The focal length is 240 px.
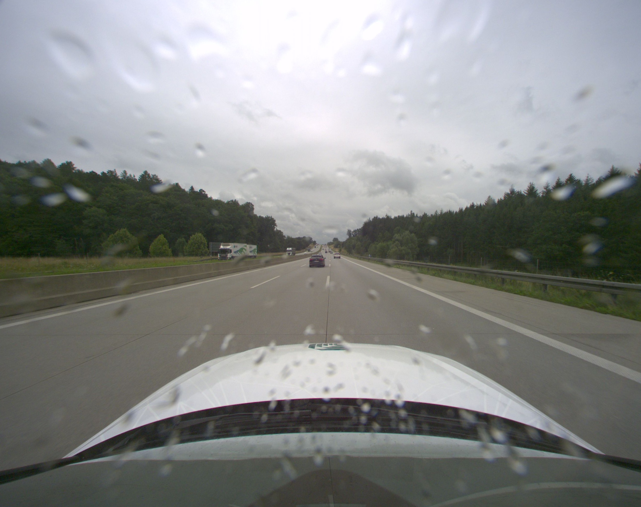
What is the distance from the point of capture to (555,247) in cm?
6105

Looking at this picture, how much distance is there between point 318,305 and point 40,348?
552 centimetres

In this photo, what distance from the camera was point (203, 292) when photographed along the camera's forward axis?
9891 mm

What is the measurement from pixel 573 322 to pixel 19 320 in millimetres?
12734

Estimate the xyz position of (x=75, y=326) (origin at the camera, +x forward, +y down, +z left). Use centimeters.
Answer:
(529, 162, 552)

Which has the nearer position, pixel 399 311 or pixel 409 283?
pixel 399 311

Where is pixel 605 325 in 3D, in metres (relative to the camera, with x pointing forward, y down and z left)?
(4.87, 1.47, -5.69)

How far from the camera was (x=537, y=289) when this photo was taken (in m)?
8.58

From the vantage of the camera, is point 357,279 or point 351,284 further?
point 357,279

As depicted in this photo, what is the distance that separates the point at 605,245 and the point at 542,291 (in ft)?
258

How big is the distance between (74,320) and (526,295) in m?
13.2

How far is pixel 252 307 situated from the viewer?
6.98 m

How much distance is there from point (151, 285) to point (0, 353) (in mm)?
8309

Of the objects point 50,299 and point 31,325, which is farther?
point 50,299

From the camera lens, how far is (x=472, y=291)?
9372 millimetres

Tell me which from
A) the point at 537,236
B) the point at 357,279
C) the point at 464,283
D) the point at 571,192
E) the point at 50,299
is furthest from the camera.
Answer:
the point at 571,192

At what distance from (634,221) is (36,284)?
294 ft

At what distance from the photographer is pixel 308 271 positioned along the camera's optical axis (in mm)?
21228

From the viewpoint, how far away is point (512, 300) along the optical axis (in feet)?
24.1

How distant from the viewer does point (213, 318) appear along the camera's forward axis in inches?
230

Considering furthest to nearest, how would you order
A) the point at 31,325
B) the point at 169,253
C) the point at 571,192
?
the point at 571,192 → the point at 169,253 → the point at 31,325

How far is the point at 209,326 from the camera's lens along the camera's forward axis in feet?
16.9

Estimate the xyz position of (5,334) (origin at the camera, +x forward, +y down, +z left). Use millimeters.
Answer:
(4788, 1611, 6370)
